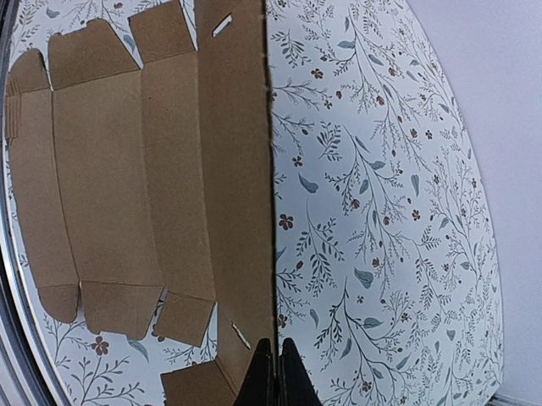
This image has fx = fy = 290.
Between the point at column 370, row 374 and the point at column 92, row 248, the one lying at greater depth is the point at column 370, row 374.
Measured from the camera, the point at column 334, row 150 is 34 centimeters away.
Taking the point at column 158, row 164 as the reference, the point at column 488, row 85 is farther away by 20 centimeters.
